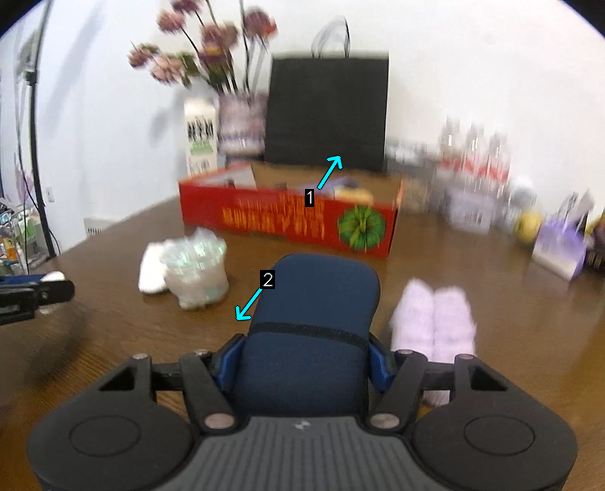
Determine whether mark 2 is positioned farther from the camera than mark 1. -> No.
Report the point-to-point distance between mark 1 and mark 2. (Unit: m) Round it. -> 0.42
